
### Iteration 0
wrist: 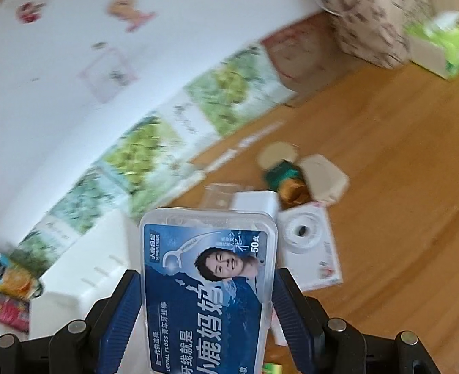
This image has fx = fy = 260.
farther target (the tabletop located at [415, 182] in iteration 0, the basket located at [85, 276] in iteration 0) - The basket.

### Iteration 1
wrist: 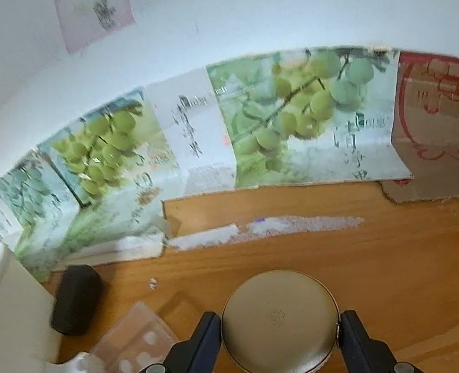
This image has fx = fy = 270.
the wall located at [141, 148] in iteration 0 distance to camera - 0.454m.
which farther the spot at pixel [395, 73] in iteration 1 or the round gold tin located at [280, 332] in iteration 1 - The spot at pixel [395, 73] in iteration 1.
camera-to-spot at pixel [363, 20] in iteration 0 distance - 0.322m.
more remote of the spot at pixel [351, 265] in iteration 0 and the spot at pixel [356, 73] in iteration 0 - The spot at pixel [356, 73] in iteration 0.
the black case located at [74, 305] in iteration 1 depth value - 0.174m.
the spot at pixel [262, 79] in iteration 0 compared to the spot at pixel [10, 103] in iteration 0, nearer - The spot at pixel [10, 103] in iteration 0.
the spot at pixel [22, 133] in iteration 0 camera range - 0.343m.
